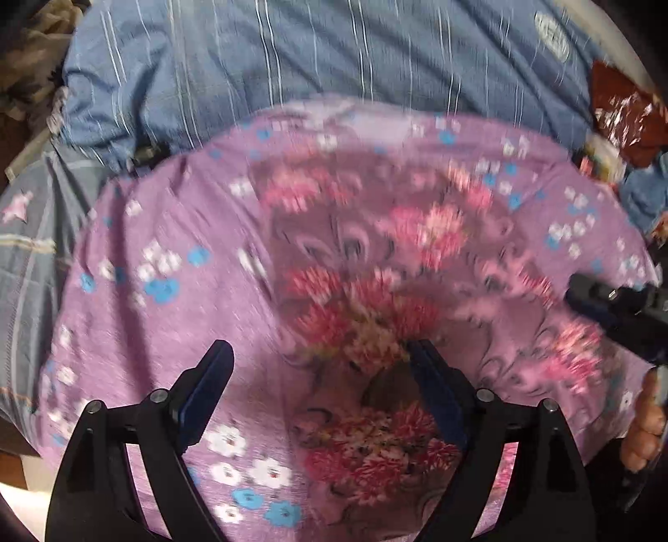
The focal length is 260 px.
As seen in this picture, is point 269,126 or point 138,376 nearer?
point 138,376

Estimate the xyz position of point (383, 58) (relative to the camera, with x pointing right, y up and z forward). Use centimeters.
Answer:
(9.1, 31.6, 27.2)

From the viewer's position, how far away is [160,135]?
12.37 inches

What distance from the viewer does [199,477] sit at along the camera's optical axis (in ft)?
0.377

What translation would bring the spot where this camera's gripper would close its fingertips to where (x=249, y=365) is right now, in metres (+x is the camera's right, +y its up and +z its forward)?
(-0.046, -0.024, 0.023)

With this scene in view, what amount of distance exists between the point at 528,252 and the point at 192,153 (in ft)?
1.395

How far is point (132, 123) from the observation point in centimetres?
28.1

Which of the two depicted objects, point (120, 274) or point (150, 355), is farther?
point (120, 274)

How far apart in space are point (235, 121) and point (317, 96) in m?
0.127

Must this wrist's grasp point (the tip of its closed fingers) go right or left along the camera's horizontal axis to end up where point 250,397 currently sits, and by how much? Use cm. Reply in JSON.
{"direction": "left", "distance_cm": 4.4}

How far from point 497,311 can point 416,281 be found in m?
0.057

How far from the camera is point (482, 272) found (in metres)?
0.144

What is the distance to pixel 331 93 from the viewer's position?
0.307 m

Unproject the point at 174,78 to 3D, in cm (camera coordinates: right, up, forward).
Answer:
(-22.8, 30.2, 26.2)

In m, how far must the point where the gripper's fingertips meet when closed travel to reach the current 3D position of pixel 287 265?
0.042

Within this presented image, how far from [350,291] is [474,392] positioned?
0.252 feet

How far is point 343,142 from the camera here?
281 millimetres

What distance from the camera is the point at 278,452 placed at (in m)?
0.126

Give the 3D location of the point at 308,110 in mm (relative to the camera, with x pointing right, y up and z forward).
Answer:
(-18, 227, 307)

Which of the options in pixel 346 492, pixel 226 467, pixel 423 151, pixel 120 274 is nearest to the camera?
pixel 346 492

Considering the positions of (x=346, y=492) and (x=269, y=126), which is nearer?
(x=346, y=492)

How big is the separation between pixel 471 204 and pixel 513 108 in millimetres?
352

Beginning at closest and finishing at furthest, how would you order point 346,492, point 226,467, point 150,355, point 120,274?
point 346,492 → point 226,467 → point 150,355 → point 120,274

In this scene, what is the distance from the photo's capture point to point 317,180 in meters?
0.174

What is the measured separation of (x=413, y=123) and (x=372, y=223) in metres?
0.235

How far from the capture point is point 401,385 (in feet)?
0.350

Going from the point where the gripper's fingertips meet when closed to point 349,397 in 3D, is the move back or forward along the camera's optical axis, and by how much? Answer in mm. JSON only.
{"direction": "back", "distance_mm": 25}
